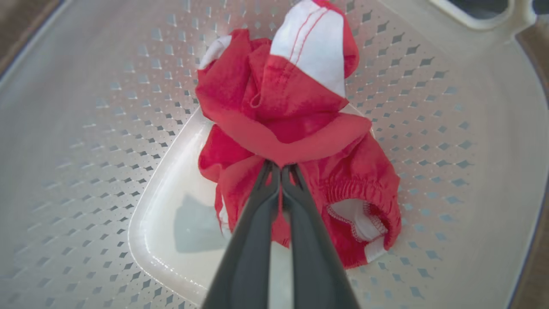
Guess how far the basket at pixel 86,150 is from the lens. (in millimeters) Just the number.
113
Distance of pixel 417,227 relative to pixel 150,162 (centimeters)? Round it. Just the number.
22
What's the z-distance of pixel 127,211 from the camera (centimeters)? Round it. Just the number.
17
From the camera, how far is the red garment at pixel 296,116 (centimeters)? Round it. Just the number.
14
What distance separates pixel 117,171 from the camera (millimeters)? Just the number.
144
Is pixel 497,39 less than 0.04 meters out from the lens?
No.
